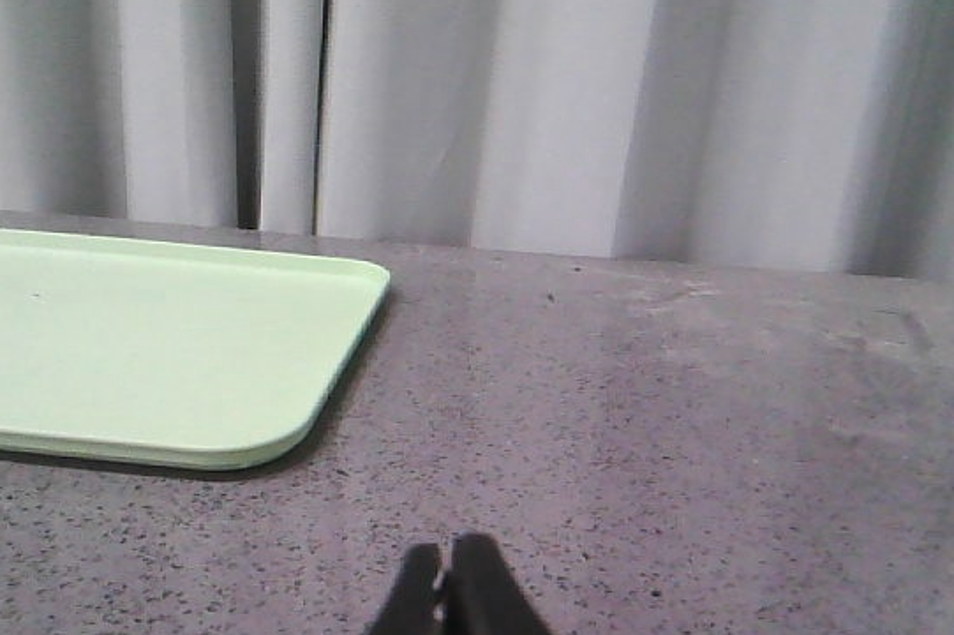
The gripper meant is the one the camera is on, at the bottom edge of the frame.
Operator: Tell me how much farther the gripper must advance to line up with the green tray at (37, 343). Give it in centimeters.
Robot: Approximately 31.3 centimeters.
